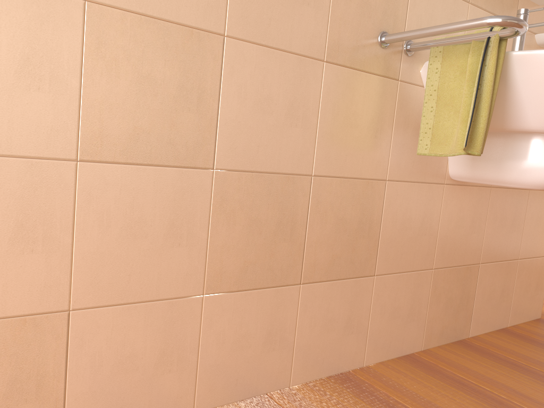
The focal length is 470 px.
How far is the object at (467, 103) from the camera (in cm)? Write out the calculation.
Opposite edges: (468, 43), (449, 156)
Real size ≈ 27.8 cm
Size in pixels = √((468 − 449)² + (156 − 43)²) = 115 px
Depth = focal length × real size / size in pixels = 470 × 27.8 / 115 = 113.6 cm
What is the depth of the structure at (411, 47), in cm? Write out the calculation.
Opposite edges: (380, 45), (527, 23)
Real size ≈ 34.5 cm
Size in pixels = √((527 − 380)² + (45 − 23)²) = 149 px
Depth = focal length × real size / size in pixels = 470 × 34.5 / 149 = 108.8 cm
